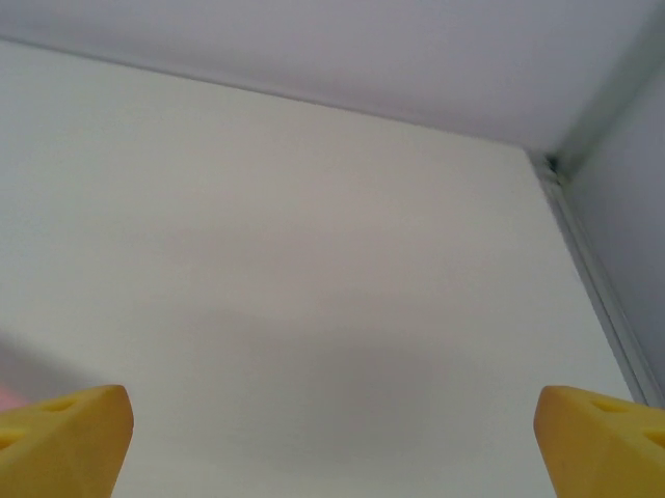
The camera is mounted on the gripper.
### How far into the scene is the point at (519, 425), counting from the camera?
It's 26.2 cm away.

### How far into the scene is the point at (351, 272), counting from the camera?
It's 32.2 cm away.

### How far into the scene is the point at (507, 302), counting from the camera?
It's 33.2 cm away.

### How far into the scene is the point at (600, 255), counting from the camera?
It's 43.5 cm away.

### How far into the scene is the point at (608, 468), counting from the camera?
It's 7.2 cm away.

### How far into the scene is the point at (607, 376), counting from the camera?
It's 30.2 cm away.

